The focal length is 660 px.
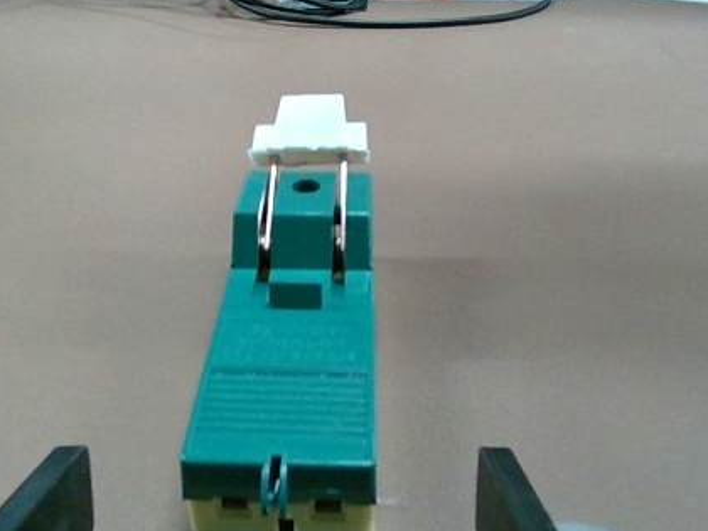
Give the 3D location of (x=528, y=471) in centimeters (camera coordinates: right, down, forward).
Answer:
(4.6, 5.4, 17.5)

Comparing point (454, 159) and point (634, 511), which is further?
point (454, 159)

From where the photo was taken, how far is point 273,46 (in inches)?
18.33

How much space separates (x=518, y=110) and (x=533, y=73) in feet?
0.216

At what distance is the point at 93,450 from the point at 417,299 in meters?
0.115

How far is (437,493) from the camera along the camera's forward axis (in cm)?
16.8

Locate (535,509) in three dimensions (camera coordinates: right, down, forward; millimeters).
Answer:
(34, 45, 123)

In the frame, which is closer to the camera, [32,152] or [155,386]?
[155,386]

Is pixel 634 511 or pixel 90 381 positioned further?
pixel 90 381

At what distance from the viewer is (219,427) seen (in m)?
0.147

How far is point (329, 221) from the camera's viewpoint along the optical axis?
7.45 inches

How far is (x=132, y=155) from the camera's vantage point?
12.71 inches

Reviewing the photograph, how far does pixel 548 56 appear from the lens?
1.479 ft

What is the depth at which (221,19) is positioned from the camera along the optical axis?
523 millimetres

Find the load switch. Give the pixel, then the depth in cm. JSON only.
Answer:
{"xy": [289, 373], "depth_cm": 16.1}

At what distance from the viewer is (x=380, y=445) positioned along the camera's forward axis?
181 mm

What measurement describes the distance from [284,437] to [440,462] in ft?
0.169

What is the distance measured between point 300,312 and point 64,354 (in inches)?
3.35
